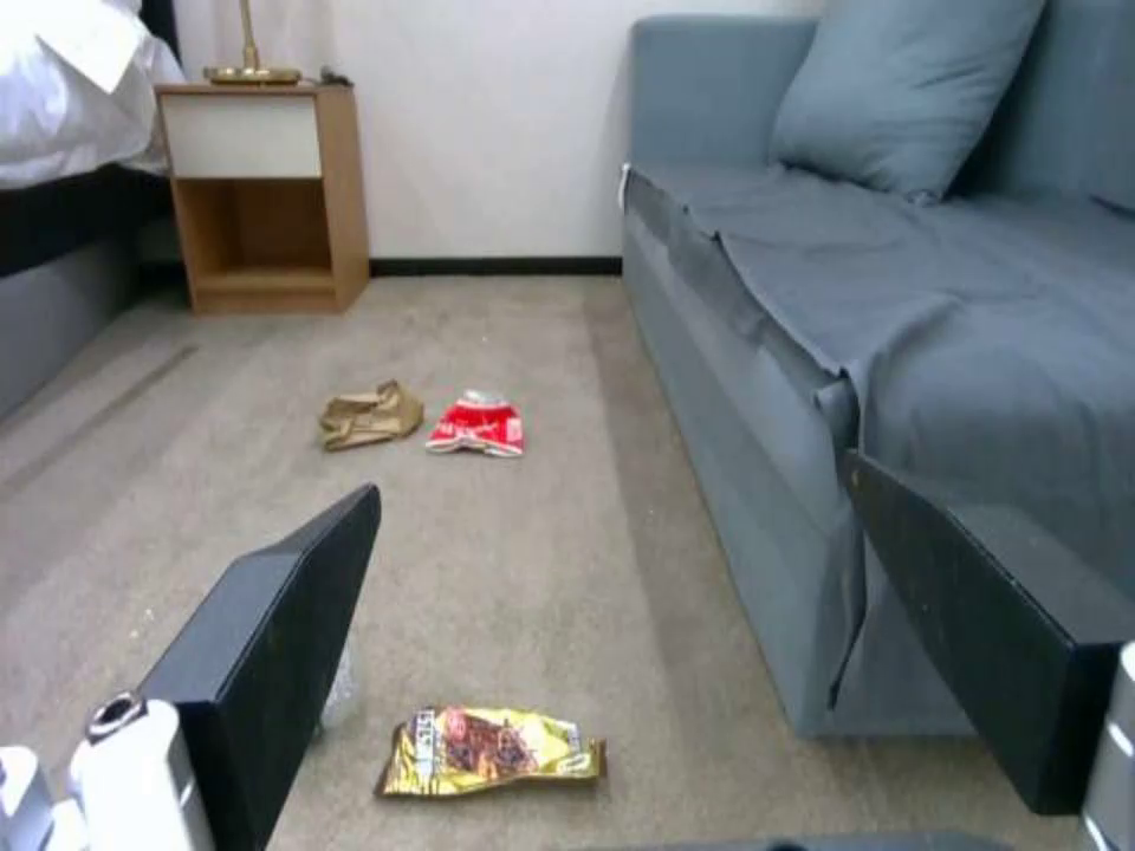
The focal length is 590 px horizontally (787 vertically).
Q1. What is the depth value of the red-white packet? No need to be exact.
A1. About 104 cm.

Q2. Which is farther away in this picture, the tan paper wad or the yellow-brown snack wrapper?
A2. The tan paper wad.

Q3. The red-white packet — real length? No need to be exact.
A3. About 15 cm.

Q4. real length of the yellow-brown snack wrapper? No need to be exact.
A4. About 20 cm.

